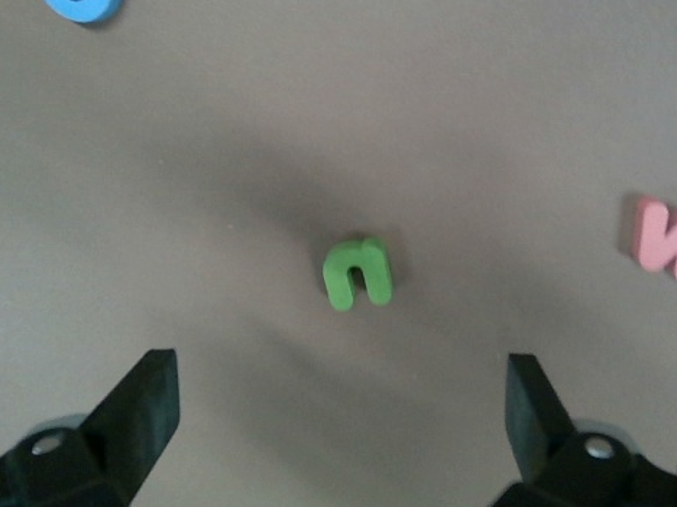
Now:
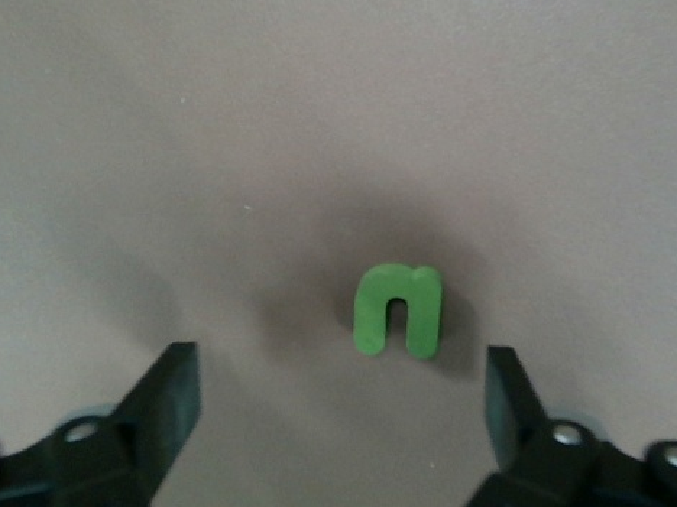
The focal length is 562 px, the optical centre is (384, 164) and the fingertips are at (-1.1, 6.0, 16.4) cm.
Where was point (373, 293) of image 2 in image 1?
[335, 266]
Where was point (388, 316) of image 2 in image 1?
[350, 280]
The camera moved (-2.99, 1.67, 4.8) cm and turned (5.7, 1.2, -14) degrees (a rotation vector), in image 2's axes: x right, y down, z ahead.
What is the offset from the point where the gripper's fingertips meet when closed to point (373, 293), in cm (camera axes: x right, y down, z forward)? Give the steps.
Match in image 1: (335, 266)
Lens distortion: small
Without the rotation = (335, 266) rotated by (-5.7, -1.2, 14) degrees = (291, 308)
Disparity in x = 291 − 373 = -82 px
Pixels from centre = 291 − 384 = -93 px
Depth = (focal length × move right − pixels from centre × move ahead) / disparity = (562 × (-2.99) − (-93) × 4.8) / (-82) = (-1680.38 − (-446.4)) / (-82) = -1233.98 / (-82) = 15.0 cm
Right of the camera = (x − centre x) × depth / focal length = (373 − 384) × 15.0 / 562 = -0.3 cm
Down from the camera = (y − centre y) × depth / focal length = (293 − 164) × 15.0 / 562 = 3.4 cm
Offset = (right, down, depth) − fingertips = (-0.3, 3.4, 15.0) − (-1.1, 6.0, 16.4) = (0.8, -2.6, -1.4) cm
If I closed now, would that point be between the fingertips? no
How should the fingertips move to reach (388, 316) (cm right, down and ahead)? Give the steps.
Match in image 1: (350, 280)
Lens distortion: small
Without the rotation = (350, 280) rotated by (-5.7, -1.2, 14) degrees = (303, 326)
Disparity in x = 303 − 388 = -85 px
Pixels from centre = 303 − 384 = -81 px
Depth = (focal length × move right − pixels from centre × move ahead) / disparity = (562 × (-2.99) − (-81) × 4.8) / (-85) = (-1680.38 − (-388.8)) / (-85) = -1291.58 / (-85) = 15.2 cm
Right of the camera = (x − centre x) × depth / focal length = (388 − 384) × 15.2 / 562 = 0.1 cm
Down from the camera = (y − centre y) × depth / focal length = (316 − 164) × 15.2 / 562 = 4.1 cm
Offset = (right, down, depth) − fingertips = (0.1, 4.1, 15.2) − (-1.1, 6.0, 16.4) = (1.2, -1.9, -1.2) cm
If I closed now, would that point be between the fingertips? no
